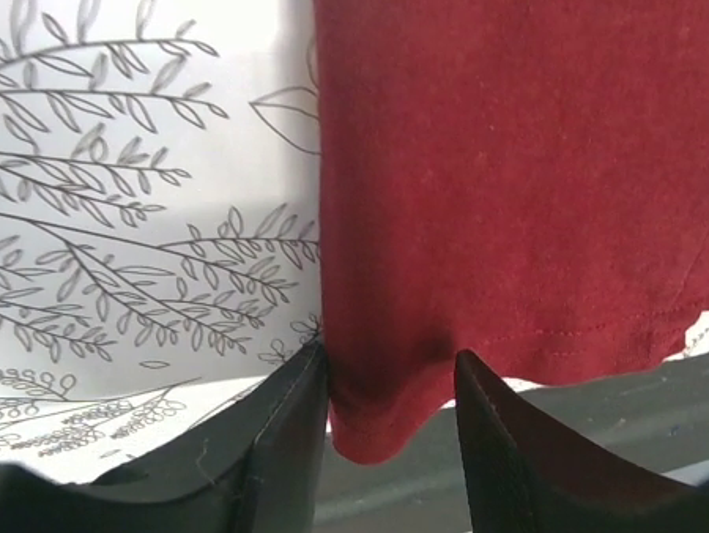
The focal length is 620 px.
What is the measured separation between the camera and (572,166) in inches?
4.84

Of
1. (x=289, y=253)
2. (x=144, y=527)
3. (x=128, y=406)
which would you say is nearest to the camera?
(x=144, y=527)

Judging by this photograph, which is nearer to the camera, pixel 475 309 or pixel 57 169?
pixel 57 169

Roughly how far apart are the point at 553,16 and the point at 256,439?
8.0 cm

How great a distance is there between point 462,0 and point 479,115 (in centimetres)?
2.2

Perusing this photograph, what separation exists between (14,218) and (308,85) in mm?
51

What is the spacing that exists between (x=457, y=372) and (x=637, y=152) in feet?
0.194

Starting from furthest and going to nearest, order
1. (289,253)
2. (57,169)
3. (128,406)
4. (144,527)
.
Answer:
(128,406), (289,253), (57,169), (144,527)

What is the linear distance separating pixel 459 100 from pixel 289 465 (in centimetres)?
6.6

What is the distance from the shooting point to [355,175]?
10.8 centimetres

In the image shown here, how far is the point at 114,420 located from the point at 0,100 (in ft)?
0.273

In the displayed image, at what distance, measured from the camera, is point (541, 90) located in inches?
4.24

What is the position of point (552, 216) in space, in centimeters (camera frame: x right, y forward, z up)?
(4.3, 13.2, 1.1)

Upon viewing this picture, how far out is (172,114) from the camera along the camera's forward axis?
95mm

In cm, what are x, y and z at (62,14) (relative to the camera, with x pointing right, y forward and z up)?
(-3.7, 8.1, 3.2)

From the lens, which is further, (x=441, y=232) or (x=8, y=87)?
(x=441, y=232)

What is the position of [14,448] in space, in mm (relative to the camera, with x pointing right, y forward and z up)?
(-77, 143, -41)

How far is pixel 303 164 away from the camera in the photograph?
10.8cm

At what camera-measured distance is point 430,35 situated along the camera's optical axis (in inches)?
3.65

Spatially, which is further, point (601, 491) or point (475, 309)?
point (475, 309)

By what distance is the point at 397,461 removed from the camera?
20.7cm

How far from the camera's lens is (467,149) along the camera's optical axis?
0.112 meters

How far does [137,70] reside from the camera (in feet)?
0.290
